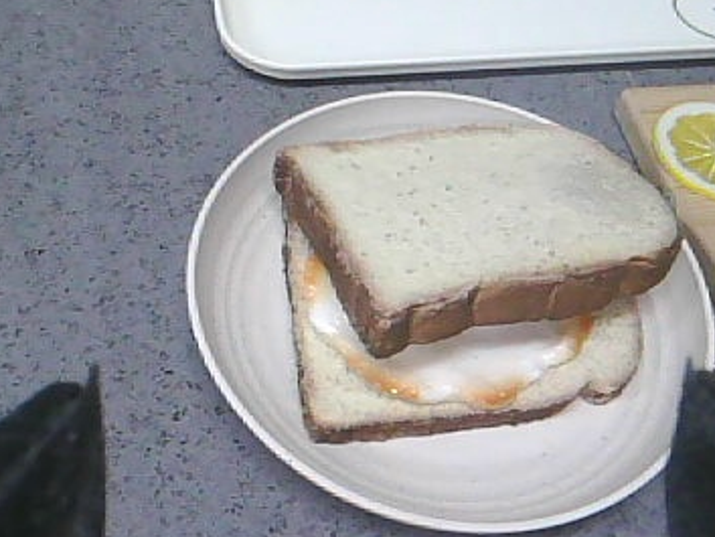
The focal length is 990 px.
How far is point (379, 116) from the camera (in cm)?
43.1
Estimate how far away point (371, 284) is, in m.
0.324
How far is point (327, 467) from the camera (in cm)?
33.5
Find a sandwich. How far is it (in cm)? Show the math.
Location: (468, 264)
Opposite edges: (290, 298), (674, 252)
Size in pixels = √((674 - 290)² + (298 - 252)²) = 387 px
Physical size ≈ 14.1 cm
Distance from the camera = focal length · physical size / size in pixels = 990 · 14.1 / 387 = 36.1 cm
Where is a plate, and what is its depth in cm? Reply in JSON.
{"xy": [553, 471], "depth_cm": 35.1}
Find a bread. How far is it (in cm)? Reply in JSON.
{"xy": [446, 232], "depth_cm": 35.2}
